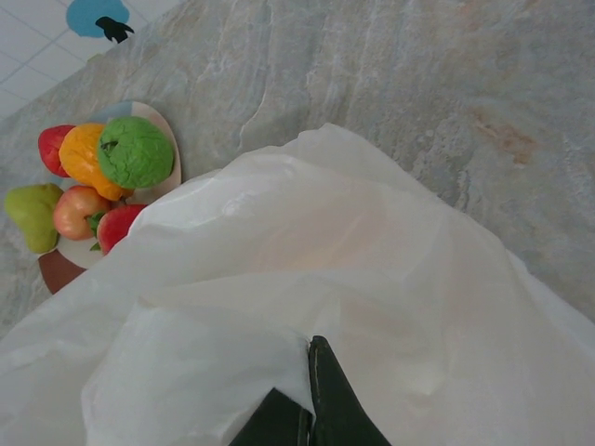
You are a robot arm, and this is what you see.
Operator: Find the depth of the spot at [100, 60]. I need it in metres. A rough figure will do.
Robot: ~0.50 m
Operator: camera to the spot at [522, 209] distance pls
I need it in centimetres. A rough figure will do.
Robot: ~23 cm
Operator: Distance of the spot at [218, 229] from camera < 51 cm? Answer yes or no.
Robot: Yes
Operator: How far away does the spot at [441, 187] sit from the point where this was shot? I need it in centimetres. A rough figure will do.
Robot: ~26 cm
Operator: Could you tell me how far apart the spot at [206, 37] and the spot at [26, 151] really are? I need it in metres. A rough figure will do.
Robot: ~0.36 m
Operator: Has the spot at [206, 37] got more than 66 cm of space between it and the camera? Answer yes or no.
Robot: No
